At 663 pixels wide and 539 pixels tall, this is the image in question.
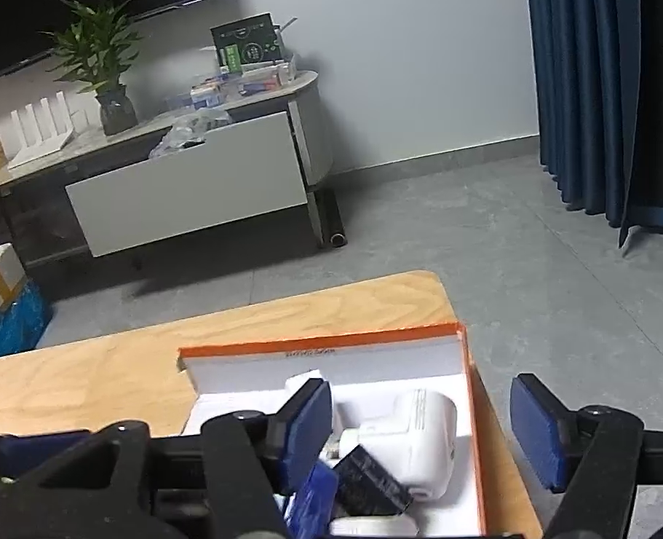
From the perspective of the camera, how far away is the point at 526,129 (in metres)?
1.704

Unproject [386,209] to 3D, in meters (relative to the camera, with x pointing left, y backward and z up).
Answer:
(-0.164, -1.638, 0.182)

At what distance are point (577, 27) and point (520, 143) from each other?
62.8cm

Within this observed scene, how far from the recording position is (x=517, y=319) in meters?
1.044

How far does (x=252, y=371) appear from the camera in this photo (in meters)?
0.421

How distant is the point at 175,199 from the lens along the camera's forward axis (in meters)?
1.286

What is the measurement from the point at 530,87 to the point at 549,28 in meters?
0.330

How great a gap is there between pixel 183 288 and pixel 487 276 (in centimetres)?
83.0

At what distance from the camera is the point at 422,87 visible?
1.639 metres

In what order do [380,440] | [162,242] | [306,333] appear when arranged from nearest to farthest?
[380,440] → [306,333] → [162,242]

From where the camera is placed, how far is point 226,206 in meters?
1.308

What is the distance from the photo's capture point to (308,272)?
4.649ft

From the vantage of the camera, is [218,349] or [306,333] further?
[306,333]

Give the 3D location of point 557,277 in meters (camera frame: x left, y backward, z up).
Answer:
(-0.497, -1.127, -0.018)

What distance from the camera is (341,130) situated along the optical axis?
1.721 meters

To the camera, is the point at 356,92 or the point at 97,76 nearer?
the point at 97,76

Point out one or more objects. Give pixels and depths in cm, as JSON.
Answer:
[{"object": "TV stand", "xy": [190, 183], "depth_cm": 127.0}, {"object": "white adapter", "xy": [415, 433], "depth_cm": 29.1}]

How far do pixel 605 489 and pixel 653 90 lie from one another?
120.4 centimetres
